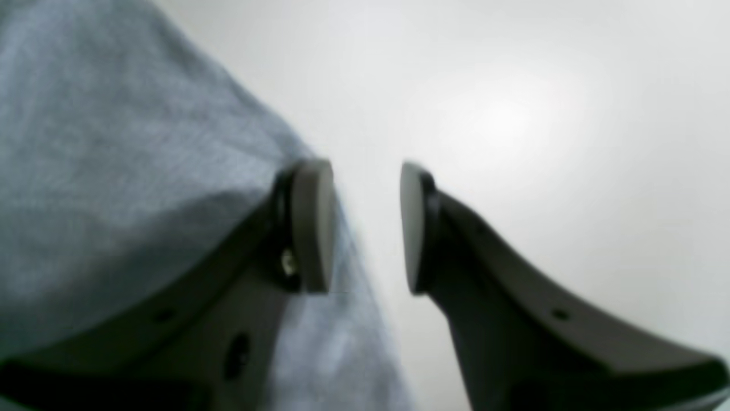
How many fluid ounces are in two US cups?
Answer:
Two US cups hold 16 US fluid ounces.
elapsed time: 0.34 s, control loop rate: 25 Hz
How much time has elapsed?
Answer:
The elapsed time is 0.34 s.
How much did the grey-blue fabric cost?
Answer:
I can't tell the price of the fabric from a photo.
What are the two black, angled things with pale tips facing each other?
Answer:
Gripper fingers
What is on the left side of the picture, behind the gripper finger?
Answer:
A piece of cloth
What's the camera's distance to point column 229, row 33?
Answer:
15.3 centimetres
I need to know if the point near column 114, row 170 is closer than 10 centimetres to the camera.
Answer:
no
